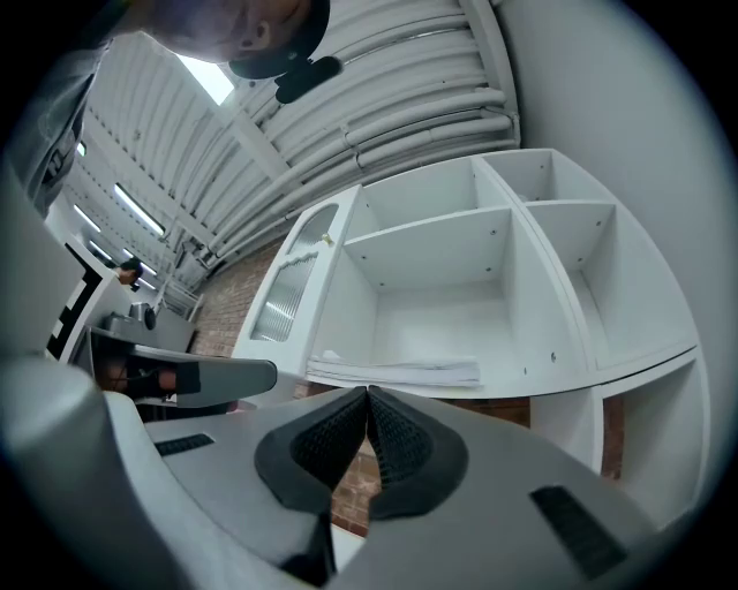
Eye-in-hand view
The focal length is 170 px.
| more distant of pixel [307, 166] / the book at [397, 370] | Pixel [307, 166] |
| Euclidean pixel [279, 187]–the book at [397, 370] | 154.9 cm |
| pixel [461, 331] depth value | 42.2 cm |
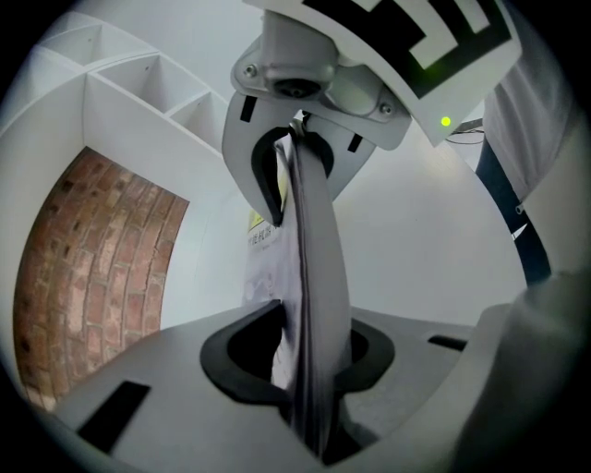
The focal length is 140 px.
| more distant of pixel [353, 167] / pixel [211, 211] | Pixel [211, 211] |
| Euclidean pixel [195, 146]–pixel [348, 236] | 34.7 cm |
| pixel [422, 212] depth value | 9.4 cm |
